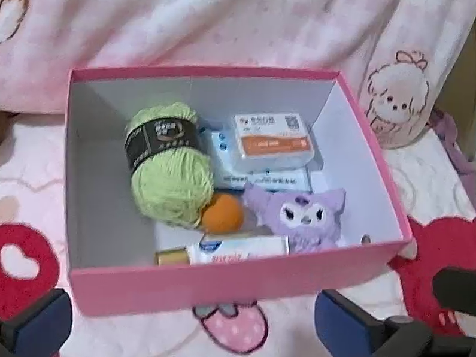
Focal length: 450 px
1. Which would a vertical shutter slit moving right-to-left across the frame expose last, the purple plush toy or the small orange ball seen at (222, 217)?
the small orange ball
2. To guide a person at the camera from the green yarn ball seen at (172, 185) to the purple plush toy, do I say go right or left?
right
